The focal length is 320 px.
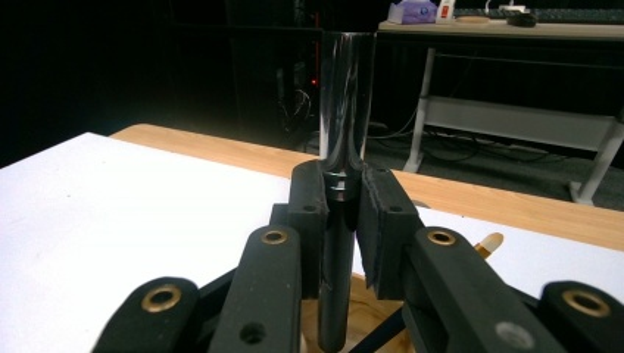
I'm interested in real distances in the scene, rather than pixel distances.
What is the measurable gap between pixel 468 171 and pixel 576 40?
0.97 meters

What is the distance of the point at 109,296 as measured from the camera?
263mm

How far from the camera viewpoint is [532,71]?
1303mm

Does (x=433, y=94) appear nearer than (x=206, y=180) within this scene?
No

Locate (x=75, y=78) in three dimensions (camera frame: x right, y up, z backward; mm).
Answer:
(-835, 346, -1125)

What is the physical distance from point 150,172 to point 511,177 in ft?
5.72

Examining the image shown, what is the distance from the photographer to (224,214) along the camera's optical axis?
0.35 m

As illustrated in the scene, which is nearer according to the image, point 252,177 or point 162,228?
point 162,228

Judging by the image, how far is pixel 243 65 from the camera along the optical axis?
1392 millimetres

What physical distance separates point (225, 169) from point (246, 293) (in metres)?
0.39

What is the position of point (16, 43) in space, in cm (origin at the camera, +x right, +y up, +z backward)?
(-89.2, 40.3, -96.5)

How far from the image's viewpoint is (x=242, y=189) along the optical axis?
38.8cm

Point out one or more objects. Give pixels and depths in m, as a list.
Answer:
- cup (368, 309): 0.179 m
- pale wooden stick (489, 243): 0.133 m

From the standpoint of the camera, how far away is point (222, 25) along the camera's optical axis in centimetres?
117.1

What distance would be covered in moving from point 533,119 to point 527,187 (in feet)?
1.24

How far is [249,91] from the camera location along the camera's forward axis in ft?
4.81

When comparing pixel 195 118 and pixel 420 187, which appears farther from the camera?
pixel 195 118

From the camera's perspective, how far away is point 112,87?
124.0 centimetres
